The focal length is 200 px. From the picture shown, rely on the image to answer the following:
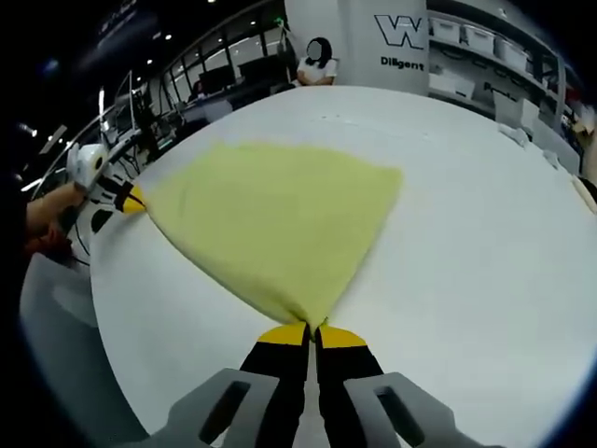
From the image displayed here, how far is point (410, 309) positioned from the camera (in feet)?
0.396

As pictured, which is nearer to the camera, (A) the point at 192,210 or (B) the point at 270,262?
(B) the point at 270,262

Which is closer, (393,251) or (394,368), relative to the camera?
(394,368)

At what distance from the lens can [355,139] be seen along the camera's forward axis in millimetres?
300

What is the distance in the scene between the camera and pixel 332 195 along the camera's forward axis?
0.651ft

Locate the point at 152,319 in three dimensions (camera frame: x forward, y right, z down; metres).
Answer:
(0.134, -0.154, 0.084)

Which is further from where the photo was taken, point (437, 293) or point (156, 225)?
point (156, 225)

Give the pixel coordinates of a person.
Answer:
(320, 58)

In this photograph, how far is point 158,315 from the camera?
0.137m

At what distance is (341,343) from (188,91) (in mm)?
6054

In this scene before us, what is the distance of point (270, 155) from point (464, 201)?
27.8cm

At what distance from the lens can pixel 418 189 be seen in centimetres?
20.0

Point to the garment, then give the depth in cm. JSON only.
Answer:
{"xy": [280, 219], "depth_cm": 18.6}

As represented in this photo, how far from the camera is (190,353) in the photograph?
114 millimetres

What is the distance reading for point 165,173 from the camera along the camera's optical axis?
36.0 cm

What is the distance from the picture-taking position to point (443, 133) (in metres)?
0.317

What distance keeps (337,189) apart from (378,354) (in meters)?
0.161

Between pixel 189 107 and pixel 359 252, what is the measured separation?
9.303 ft

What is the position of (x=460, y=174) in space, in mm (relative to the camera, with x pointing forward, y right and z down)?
(215, 219, -87)
